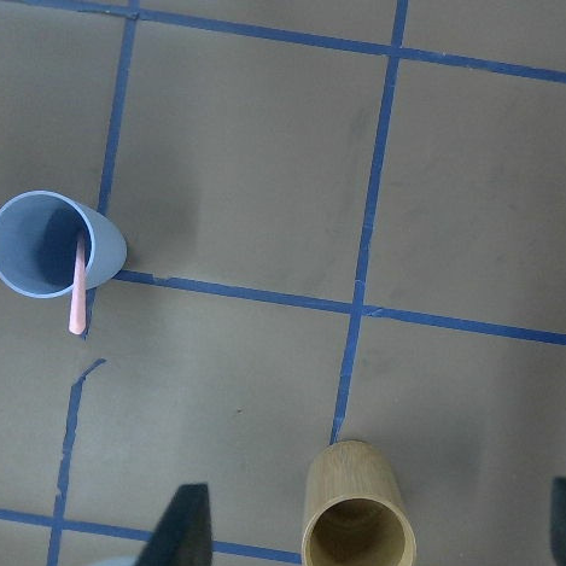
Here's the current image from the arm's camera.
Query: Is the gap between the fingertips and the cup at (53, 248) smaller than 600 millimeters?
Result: Yes
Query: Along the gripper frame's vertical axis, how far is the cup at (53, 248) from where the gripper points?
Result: Up by 57 millimeters
